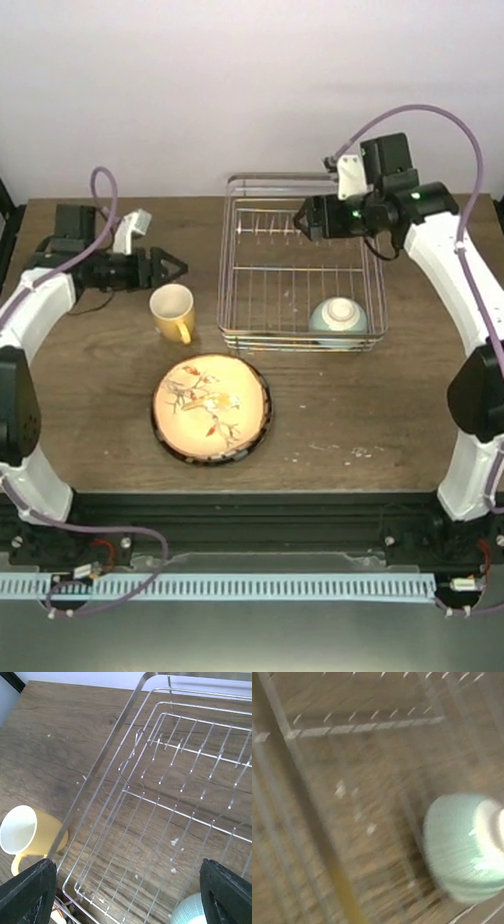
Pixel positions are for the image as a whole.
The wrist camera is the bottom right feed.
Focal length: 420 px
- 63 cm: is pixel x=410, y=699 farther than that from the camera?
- No.
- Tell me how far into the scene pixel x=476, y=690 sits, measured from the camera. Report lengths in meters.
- 0.632 m.
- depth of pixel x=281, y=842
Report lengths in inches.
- 12.1 in.
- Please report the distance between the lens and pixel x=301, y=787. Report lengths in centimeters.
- 19.7 cm.
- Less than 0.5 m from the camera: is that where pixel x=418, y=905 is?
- Yes.
